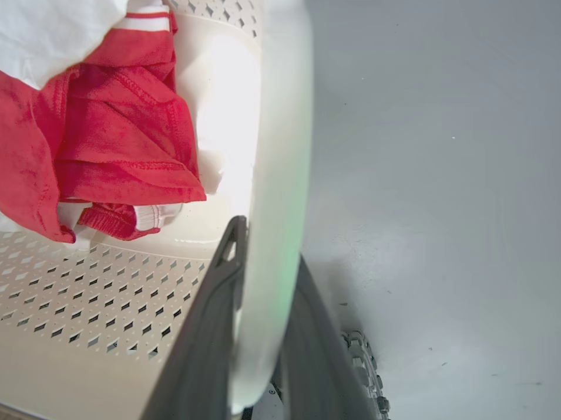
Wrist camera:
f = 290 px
Is the point at (537, 382) farther from the camera than the point at (143, 220), or is it the other way around? Answer in a sentence. Answer: Of the point at (537, 382) and the point at (143, 220), the one with the larger depth is the point at (537, 382).
Camera-to-point at (493, 318) range (m)? Answer in a sentence. Answer: Relative to the camera, the point at (493, 318) sits at a depth of 0.507 meters.
So how far is the point at (330, 211) from the point at (154, 115) (m)? Answer in a sentence. Answer: A straight line from the point at (330, 211) to the point at (154, 115) would be 0.317 meters long.
From the camera's point of view, is the point at (154, 115) or the point at (392, 296) farther away? Answer in a sentence. Answer: Of the point at (392, 296) and the point at (154, 115), the more distant from the viewpoint is the point at (392, 296).
From the camera, how far is the point at (330, 211) (m)? Answer in a sentence. Answer: Along the camera's viewing axis, the point at (330, 211) is 0.462 meters out.
